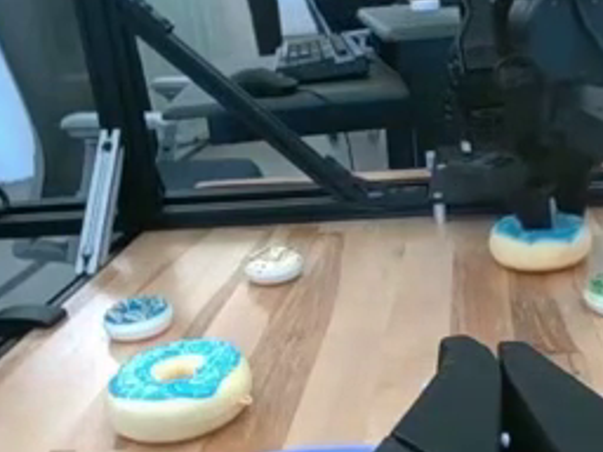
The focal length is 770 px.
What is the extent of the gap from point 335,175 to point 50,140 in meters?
1.164

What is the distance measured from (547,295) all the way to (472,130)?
0.224 meters

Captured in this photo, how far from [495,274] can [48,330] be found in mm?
341

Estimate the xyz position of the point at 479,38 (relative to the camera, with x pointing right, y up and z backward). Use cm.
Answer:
(15.7, 16.5, -66.2)

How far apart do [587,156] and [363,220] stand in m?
0.262

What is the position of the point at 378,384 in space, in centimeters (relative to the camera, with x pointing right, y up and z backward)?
(4.7, -9.5, -45.9)

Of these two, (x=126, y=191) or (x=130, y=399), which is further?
(x=126, y=191)

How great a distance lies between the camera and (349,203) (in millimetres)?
765

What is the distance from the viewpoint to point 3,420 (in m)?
0.485

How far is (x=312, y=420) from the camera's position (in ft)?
1.422

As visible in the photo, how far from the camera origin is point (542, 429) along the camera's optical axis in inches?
2.98

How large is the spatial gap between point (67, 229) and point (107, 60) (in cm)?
16.9

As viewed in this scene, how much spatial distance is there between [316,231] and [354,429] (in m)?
0.338

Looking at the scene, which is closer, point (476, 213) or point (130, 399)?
point (130, 399)

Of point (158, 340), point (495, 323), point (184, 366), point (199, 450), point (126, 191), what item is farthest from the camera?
point (126, 191)

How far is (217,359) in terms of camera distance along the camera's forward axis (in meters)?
0.459

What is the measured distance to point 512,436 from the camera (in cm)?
8.3

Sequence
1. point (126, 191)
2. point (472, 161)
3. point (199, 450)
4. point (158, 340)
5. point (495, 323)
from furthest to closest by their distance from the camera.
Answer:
1. point (126, 191)
2. point (472, 161)
3. point (158, 340)
4. point (495, 323)
5. point (199, 450)

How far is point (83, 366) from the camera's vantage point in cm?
53.9

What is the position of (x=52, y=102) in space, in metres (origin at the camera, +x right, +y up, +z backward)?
(-0.535, 0.271, -1.793)

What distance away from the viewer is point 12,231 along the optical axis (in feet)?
2.652

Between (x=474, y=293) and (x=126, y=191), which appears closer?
(x=474, y=293)

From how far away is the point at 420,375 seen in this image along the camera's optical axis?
46.3 cm
